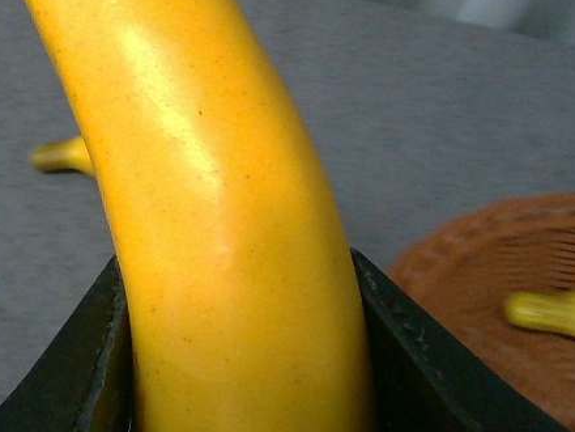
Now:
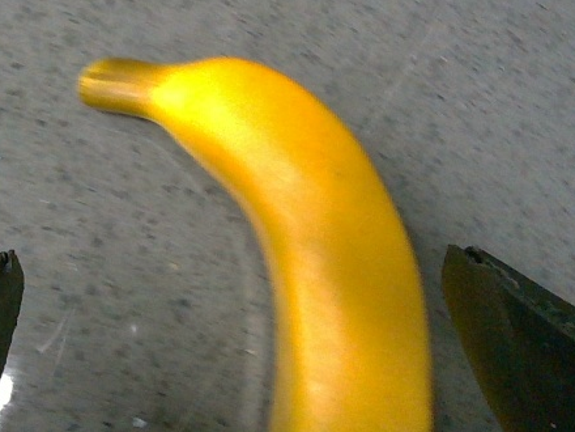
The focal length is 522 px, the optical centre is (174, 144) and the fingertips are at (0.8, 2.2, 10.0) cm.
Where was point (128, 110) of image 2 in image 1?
[59, 165]
